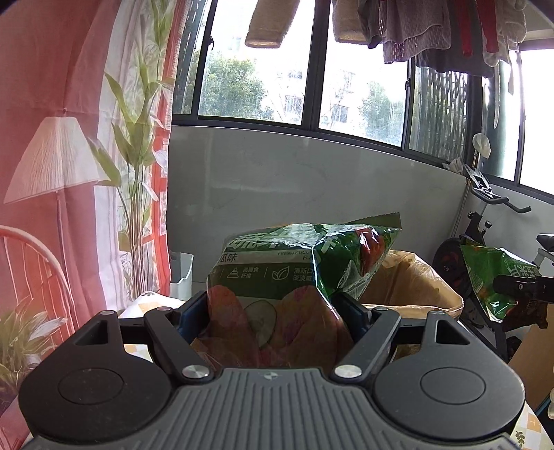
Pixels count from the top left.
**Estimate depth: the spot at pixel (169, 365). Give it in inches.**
2.4in or so.

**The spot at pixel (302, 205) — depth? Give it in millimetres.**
I'd estimate 1567mm.

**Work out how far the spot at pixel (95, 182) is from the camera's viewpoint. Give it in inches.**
About 16.3in.

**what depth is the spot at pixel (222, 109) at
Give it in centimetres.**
It's 145.4cm away.

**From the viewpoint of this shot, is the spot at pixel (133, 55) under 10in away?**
No

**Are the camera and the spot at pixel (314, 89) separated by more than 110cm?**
Yes

